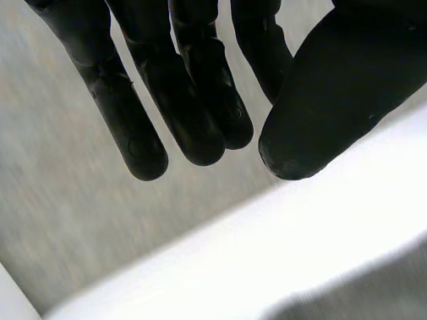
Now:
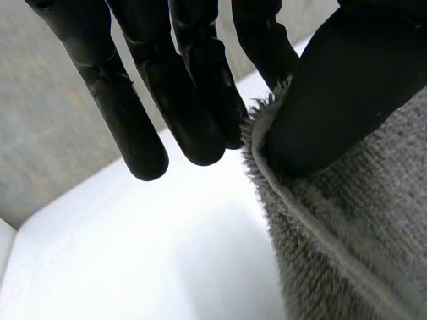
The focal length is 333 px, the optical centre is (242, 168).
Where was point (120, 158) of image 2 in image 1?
[151, 253]
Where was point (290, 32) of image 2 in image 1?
hidden
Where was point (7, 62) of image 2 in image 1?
[69, 160]
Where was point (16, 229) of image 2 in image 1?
[40, 315]
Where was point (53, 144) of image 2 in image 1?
[93, 234]
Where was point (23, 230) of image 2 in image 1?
[47, 317]
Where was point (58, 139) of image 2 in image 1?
[98, 229]
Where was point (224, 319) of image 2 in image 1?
out of view
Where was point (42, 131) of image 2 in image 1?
[86, 221]
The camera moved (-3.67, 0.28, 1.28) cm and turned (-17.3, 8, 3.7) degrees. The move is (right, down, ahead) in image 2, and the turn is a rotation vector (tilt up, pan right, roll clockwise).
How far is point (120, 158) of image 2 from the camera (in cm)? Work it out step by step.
Same point in image 1: (151, 253)
Lens distortion: small
With the camera's turn undone = (151, 253) rotated by (17.3, -8, -3.7) degrees = (105, 159)
Shift in x = 105 - 120 = -15 px
Pixels from centre = 105 - 242 = -137 px
Depth = (focal length * move right - pixels from centre * move ahead) / shift = (333 * (-3.67) - (-137) * 1.28) / (-15) = (-1222.11 - (-175.36)) / (-15) = -1046.75 / (-15) = 69.8 cm
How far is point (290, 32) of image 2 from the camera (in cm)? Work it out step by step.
Same point in image 1: hidden, so can't triangulate
Estimated depth ~ 73.7 cm
